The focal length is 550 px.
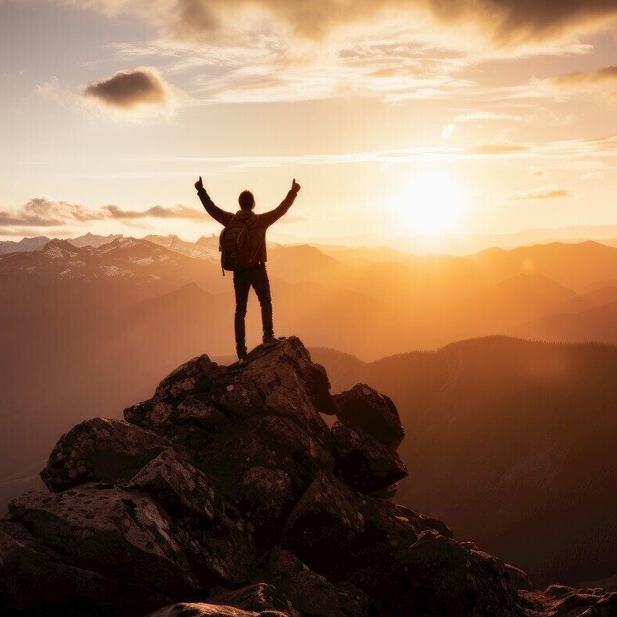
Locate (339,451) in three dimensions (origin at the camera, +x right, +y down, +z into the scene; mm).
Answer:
(1123, 5421, 21211)

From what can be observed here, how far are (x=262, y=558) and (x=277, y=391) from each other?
6501mm

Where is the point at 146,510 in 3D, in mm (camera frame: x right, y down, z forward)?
(-3754, 4642, 12706)

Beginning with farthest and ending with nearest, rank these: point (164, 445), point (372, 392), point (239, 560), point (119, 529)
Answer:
point (372, 392), point (164, 445), point (239, 560), point (119, 529)

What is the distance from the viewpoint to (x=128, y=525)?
1208 cm

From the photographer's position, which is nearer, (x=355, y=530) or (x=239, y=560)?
(x=239, y=560)

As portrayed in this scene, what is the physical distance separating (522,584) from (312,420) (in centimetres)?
1138

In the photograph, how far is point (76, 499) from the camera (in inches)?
505

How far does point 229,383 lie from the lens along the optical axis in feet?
67.5

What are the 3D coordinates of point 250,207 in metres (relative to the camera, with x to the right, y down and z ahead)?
(-2.22, -3.79, 20.31)

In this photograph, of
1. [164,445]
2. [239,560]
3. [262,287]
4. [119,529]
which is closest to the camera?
[119,529]

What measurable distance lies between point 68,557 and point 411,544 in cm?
1005

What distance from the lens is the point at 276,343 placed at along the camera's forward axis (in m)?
22.5

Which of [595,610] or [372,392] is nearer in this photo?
[595,610]

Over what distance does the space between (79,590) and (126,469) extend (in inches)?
199

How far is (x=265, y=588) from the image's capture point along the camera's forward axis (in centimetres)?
1128

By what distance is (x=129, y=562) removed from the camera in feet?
38.2

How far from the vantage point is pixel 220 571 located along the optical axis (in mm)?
13376

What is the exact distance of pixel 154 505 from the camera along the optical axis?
42.8ft

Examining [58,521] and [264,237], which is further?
[264,237]

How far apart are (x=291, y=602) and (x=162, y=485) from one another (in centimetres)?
403

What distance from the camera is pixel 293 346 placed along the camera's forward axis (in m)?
22.6

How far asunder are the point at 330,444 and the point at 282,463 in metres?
3.55
